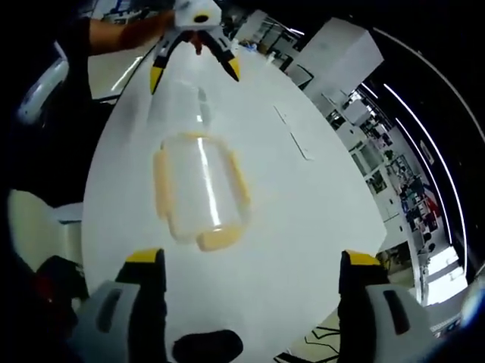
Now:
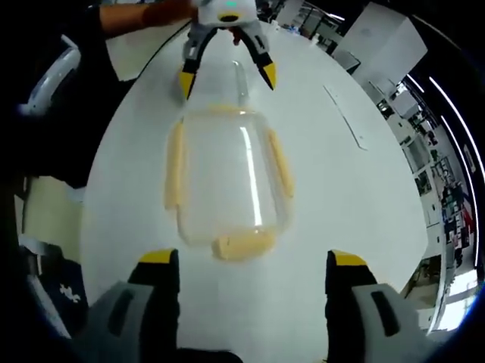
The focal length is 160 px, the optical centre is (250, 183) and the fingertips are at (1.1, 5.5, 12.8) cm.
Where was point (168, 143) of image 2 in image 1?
[153, 164]
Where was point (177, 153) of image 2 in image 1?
[163, 173]
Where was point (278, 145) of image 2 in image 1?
[236, 161]
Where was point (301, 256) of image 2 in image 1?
[265, 244]
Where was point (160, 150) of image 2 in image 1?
[147, 170]
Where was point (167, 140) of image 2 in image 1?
[152, 162]
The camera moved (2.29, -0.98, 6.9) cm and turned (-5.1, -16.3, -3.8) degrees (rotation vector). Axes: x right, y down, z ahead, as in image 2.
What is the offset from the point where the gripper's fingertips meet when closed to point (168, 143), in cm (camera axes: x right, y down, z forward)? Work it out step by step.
Match in image 1: (153, 164)
Lens distortion: too large to triangulate
Estimated depth: about 20.2 cm
Right of the camera: about -11.7 cm
Down from the camera: about -5.8 cm
Offset = (right, down, depth) - fingertips = (-11.7, -5.8, 20.2) - (1.1, 5.5, 12.8) = (-12.8, -11.3, 7.4) cm
Between the fingers? no
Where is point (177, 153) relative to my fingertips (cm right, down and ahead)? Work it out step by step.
Match in image 1: (163, 173)
Lens distortion: too large to triangulate
Estimated depth: about 18.6 cm
Right of the camera: about -9.3 cm
Down from the camera: about -3.8 cm
Offset = (right, down, depth) - fingertips = (-9.3, -3.8, 18.6) - (1.1, 5.5, 12.8) = (-10.4, -9.3, 5.8) cm
Between the fingers? no
